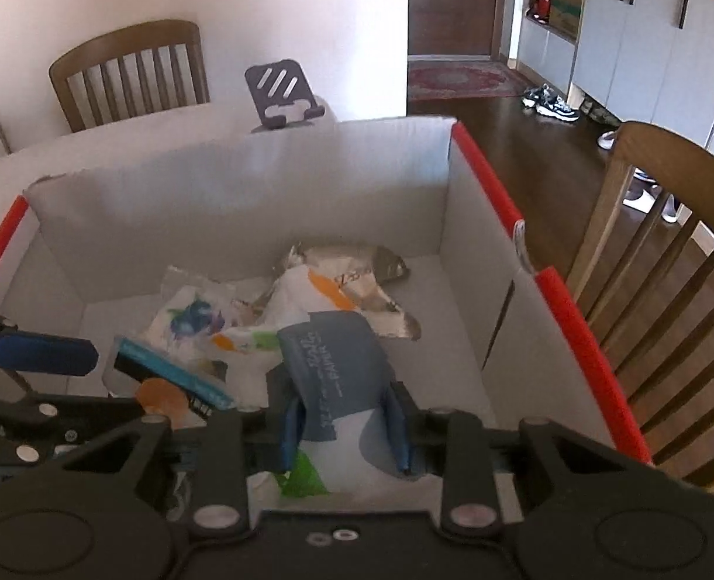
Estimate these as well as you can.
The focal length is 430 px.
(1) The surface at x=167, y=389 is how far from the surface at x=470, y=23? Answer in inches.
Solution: 114.5 inches
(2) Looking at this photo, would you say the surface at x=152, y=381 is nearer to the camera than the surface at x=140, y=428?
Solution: no
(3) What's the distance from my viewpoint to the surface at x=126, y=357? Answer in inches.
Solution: 6.9 inches
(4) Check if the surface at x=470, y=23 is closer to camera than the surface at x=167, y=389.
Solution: no
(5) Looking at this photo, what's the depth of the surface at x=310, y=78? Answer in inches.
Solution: 43.1 inches
